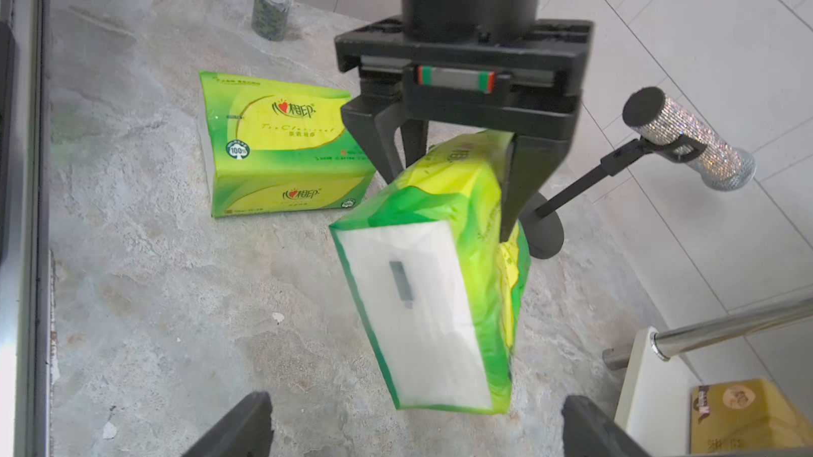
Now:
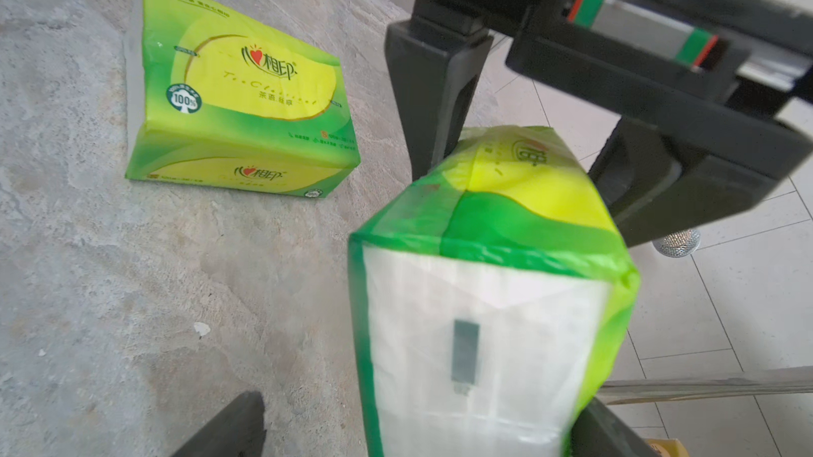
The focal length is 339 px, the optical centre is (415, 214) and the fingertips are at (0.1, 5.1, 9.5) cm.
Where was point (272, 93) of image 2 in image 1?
[299, 130]
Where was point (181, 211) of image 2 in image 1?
[251, 234]
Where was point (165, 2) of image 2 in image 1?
[216, 88]
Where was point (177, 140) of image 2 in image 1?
[238, 180]
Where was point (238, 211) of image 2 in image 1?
[292, 228]
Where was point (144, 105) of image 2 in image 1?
[213, 161]
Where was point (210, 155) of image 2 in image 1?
[263, 186]
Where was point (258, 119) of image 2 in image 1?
[291, 152]
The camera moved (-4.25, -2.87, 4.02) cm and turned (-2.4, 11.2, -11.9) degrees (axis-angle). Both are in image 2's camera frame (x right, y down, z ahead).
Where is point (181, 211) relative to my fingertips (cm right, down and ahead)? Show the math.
Same point in image 1: (251, 234)
Lens distortion: small
With the camera's turn undone = (251, 234) rotated by (2.4, -11.2, 11.9) degrees = (161, 175)
Parallax in y = 175 - 211 = -36 px
Pixels from centre = 175 - 214 = -39 px
Depth = (focal length × move down - pixels from centre × move ahead) / parallax = (339 × (-2.87) - (-39) × 4.02) / (-36) = (-972.93 - (-156.78)) / (-36) = -816.15 / (-36) = 22.7 cm
Right of the camera = (x - centre x) × depth / focal length = (181 - 415) × 22.7 / 339 = -15.7 cm
Down from the camera = (y - centre y) × depth / focal length = (211 - 214) × 22.7 / 339 = -0.2 cm
Offset = (right, down, depth) - fingertips = (-15.7, -0.2, 22.7) - (0.1, 5.1, 9.5) = (-15.8, -5.3, 13.2) cm
If I closed now, would that point be between the fingertips? no
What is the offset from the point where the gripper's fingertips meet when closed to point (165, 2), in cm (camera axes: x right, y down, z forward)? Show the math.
Same point in image 1: (216, 88)
Lens distortion: small, but non-square pixels can throw off triangulation
Depth by eye ≈ 19.6 cm
Right of the camera ≈ -14.5 cm
Down from the camera ≈ -11.5 cm
Offset = (right, down, depth) - fingertips = (-14.5, -11.5, 19.6) - (0.1, 5.1, 9.5) = (-14.6, -16.6, 10.1) cm
If I closed now, would that point be between the fingertips? no
